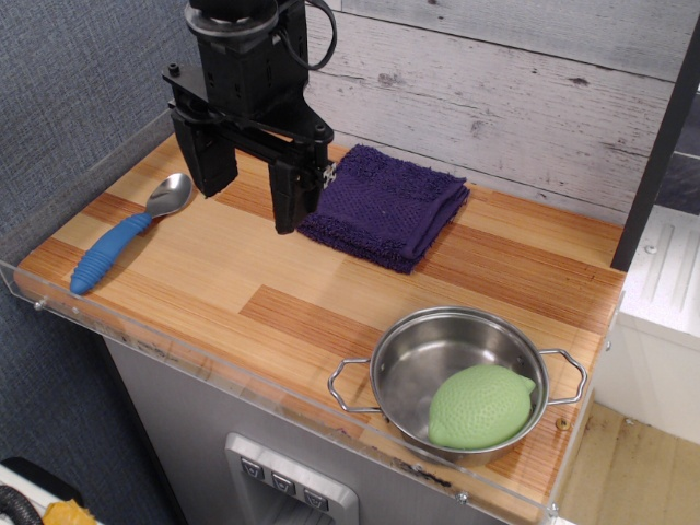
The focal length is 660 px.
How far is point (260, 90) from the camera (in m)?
0.305
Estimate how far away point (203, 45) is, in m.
0.296
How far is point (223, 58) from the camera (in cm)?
29.3
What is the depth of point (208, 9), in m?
0.279
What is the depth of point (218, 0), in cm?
27.4
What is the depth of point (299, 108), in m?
0.314
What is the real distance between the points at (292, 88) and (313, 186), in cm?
5.0
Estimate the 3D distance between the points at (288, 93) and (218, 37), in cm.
5.4
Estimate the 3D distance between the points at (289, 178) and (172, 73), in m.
0.087
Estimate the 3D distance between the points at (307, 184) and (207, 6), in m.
0.092
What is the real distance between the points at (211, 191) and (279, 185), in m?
0.068
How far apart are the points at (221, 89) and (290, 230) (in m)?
0.078
